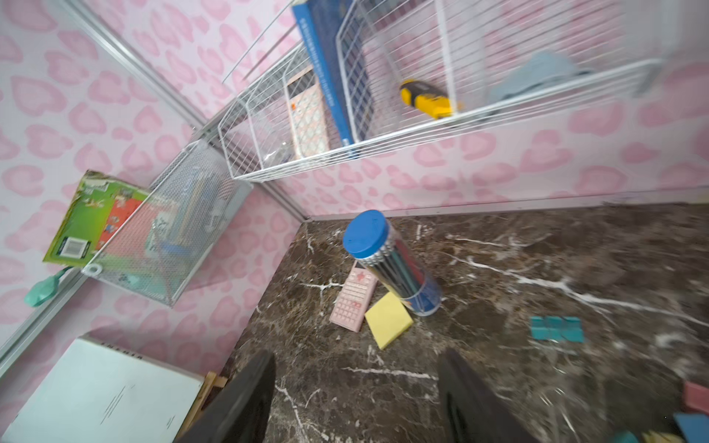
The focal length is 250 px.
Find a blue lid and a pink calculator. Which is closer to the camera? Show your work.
Blue lid: at (367, 229), depth ≈ 33.0 cm
Pink calculator: at (353, 300), depth ≈ 52.9 cm
Depths: 33.0 < 52.9
Closer: blue lid
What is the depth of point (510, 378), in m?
0.320
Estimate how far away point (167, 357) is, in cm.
65.3
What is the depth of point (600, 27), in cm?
25.7
